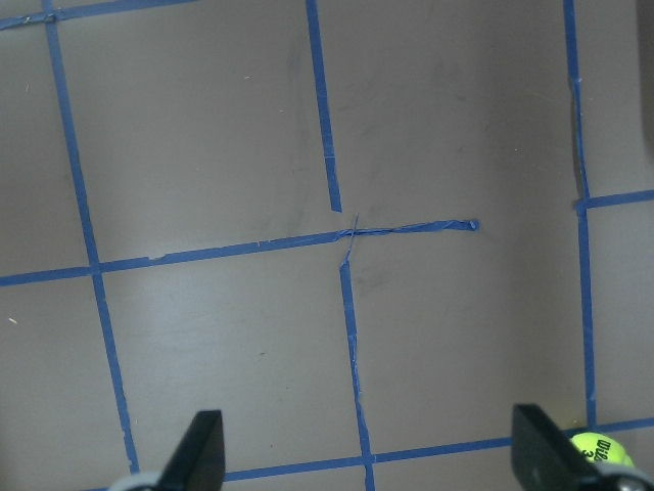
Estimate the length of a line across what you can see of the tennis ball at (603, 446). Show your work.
Actual size ≈ 2.7 cm
Endpoints: (601, 462), (605, 435)
Apparent size = √((605 - 601)² + (462 - 435)²) = 27 px
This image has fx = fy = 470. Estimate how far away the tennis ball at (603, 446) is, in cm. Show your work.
Distance = focal length × actual size / apparent size = 470 × 2.7 / 27 = 47.0 cm
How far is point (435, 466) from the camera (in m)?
0.497
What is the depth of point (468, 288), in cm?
47.1
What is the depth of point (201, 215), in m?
0.460
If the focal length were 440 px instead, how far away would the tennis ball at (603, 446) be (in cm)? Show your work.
Distance = focal length × actual size / apparent size = 440 × 2.7 / 27 = 44.0 cm
